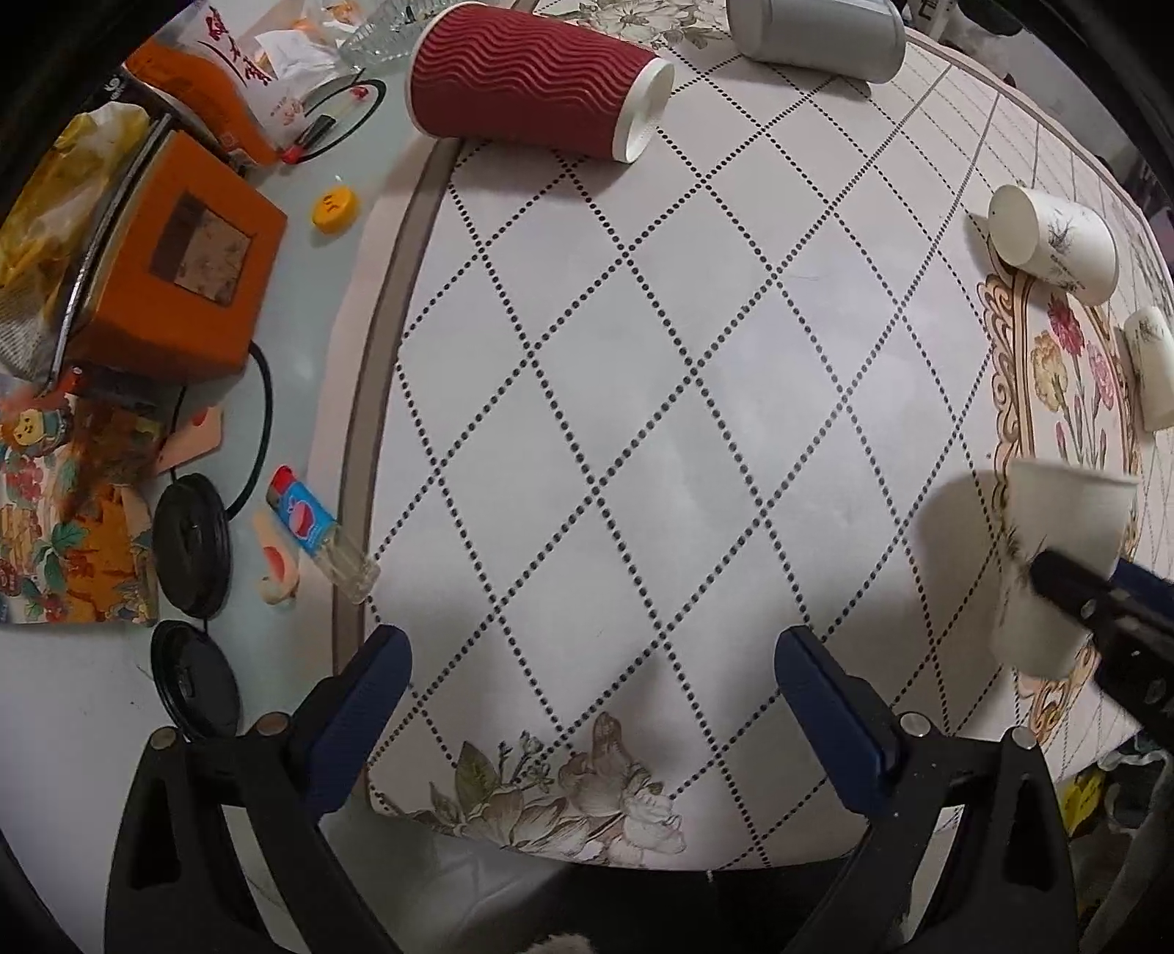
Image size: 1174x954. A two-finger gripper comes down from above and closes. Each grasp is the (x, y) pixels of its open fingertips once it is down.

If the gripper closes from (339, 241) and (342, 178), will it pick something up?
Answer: Yes

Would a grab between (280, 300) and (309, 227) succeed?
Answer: No

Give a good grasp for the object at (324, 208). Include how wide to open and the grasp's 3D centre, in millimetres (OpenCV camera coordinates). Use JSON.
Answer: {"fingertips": [[305, 241], [368, 180]], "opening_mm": 53, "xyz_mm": [-152, -173, 197]}

